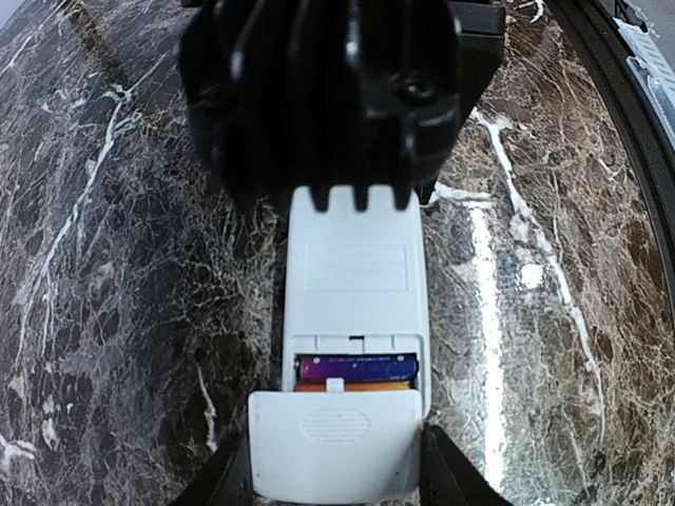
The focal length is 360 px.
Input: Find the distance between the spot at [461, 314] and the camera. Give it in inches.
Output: 5.7 inches.
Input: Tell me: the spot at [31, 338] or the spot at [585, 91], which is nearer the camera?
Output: The spot at [31, 338].
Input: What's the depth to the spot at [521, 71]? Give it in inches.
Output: 7.7 inches.
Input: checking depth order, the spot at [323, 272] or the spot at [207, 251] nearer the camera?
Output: The spot at [323, 272].
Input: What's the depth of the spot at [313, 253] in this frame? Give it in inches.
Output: 5.5 inches.
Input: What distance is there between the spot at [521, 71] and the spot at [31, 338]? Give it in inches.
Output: 13.4 inches.
